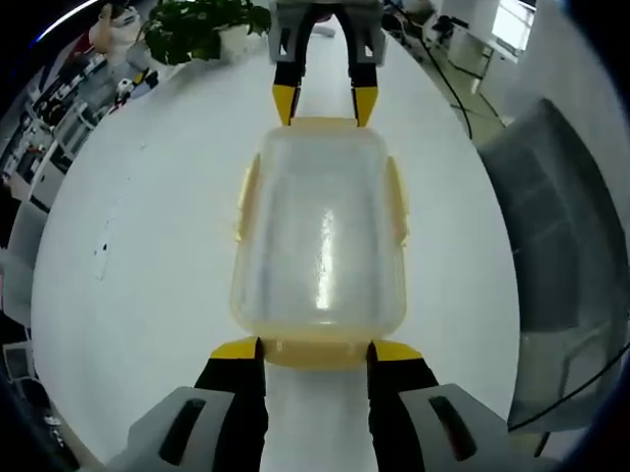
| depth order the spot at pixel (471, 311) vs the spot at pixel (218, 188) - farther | the spot at pixel (218, 188) |
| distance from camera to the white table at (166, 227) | 228 millimeters |
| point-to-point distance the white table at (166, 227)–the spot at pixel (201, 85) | 396 millimeters |
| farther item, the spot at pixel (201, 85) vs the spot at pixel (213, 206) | the spot at pixel (201, 85) |
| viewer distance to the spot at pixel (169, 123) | 323 millimeters |
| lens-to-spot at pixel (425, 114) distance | 295 millimeters |
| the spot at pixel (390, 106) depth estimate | 301 millimeters |
